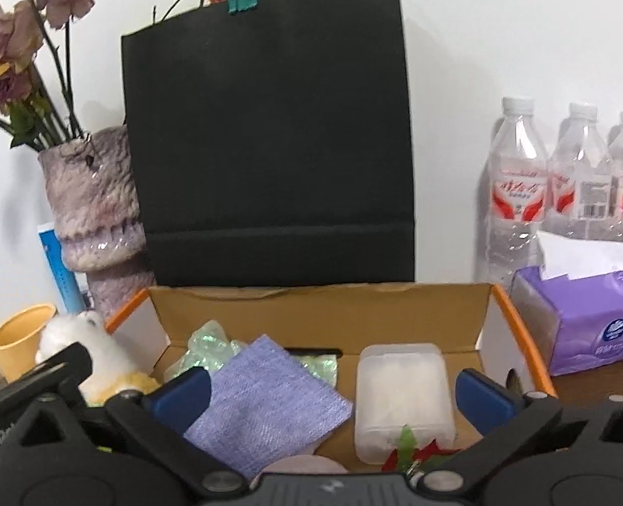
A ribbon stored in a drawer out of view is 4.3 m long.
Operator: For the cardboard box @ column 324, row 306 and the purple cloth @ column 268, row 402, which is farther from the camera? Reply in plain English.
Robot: That would be the cardboard box.
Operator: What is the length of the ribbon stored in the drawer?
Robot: 4.3 m
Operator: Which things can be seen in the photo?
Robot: Black bag, vase with flowers, plastic bottles, tissue pack, open box, cloth, translucent container, plush toy, yellow cup
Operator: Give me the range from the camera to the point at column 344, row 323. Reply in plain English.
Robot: Looks like 325 mm.
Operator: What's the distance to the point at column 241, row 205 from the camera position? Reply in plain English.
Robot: 314 mm from the camera.
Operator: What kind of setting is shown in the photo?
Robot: It is an indoor tabletop against a plain white wall.
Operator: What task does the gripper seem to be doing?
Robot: It seems to be reaching into an open box to pick up or sort the items inside.
